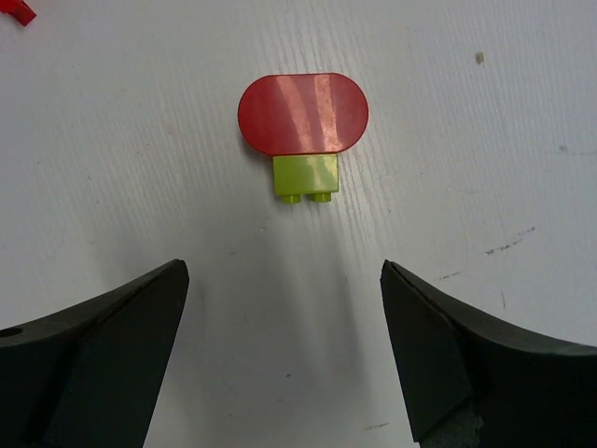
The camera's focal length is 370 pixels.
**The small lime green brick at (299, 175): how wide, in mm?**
19

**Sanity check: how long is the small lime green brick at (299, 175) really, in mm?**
31

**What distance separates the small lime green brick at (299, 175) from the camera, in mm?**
180

